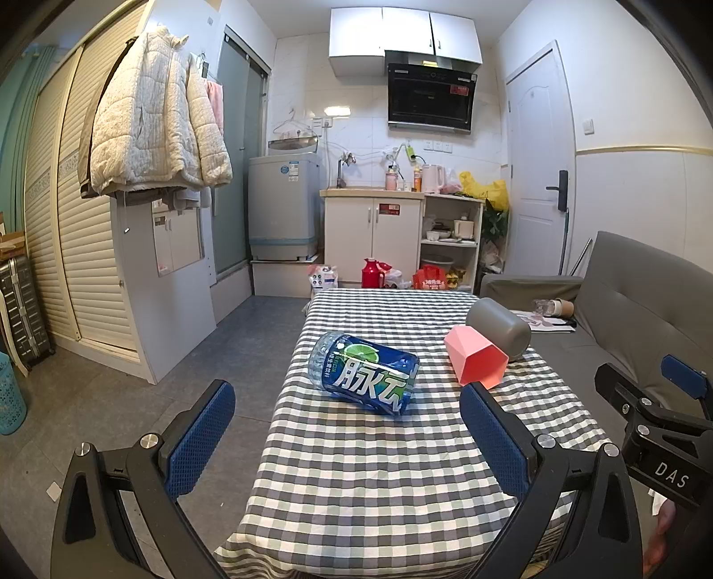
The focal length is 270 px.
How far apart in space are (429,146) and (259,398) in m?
2.26

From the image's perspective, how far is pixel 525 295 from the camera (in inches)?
40.43

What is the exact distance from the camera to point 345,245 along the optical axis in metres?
1.99

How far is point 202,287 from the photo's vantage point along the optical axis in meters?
1.40

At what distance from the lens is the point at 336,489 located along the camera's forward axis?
192 mm

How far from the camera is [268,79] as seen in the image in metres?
1.83

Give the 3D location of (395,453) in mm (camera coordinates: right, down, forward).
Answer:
(46, 140, 230)

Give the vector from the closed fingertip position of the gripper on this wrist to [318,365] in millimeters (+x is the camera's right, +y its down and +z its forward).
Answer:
(-30, 29, 156)

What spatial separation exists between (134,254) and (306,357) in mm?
974

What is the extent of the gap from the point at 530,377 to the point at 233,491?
78.4cm

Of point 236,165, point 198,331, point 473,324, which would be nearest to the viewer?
point 473,324

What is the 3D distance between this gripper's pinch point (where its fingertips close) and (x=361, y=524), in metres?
0.14

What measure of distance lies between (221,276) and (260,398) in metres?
0.97

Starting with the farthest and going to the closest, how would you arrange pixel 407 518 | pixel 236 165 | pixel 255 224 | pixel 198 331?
pixel 255 224 → pixel 236 165 → pixel 198 331 → pixel 407 518

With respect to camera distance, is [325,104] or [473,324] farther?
[325,104]

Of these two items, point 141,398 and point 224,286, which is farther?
point 224,286

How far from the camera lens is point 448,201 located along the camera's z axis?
1972 mm

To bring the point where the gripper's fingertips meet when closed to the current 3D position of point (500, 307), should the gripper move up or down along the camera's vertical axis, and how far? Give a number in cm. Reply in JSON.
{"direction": "up", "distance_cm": 3.1}

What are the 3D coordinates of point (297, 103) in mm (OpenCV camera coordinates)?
(-437, -1801, 1948)

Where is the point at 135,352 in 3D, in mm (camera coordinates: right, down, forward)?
(-985, 224, 990)

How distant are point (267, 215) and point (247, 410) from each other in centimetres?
142.6

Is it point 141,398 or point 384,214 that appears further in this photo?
point 384,214

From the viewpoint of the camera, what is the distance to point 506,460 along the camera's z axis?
6.5 cm

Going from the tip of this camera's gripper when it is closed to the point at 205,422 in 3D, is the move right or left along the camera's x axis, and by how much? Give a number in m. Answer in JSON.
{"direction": "left", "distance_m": 0.048}

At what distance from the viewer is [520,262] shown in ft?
5.85

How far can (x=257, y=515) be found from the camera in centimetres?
16.0

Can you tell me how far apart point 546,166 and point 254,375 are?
6.983ft
